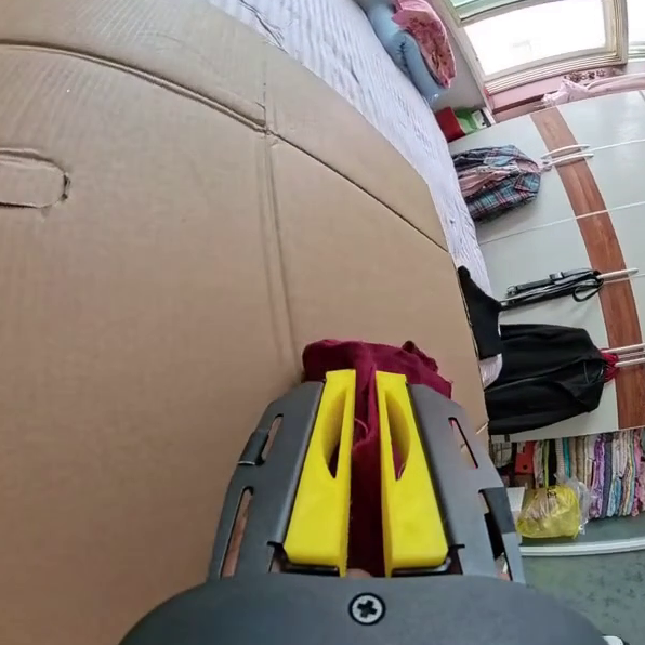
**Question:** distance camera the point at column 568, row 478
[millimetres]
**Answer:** 2683

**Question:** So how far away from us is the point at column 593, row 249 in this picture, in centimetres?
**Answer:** 268.3

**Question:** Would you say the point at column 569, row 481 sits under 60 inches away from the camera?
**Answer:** no

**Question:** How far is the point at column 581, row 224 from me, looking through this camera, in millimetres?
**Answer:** 2783

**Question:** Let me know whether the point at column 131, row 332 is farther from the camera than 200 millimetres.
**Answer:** yes

